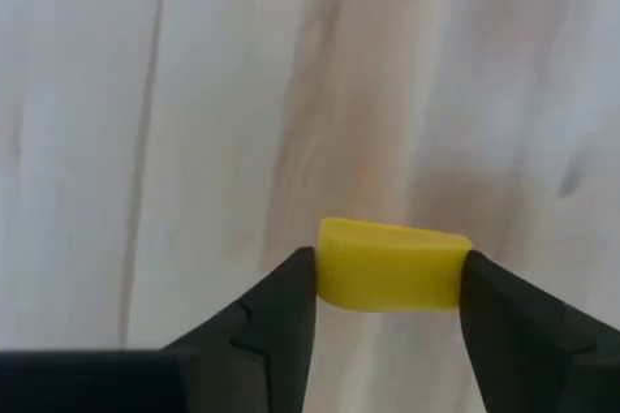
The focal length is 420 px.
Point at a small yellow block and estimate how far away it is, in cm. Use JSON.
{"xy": [388, 265], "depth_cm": 9.7}
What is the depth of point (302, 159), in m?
0.137
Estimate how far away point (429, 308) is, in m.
0.102
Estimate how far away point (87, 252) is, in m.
0.146
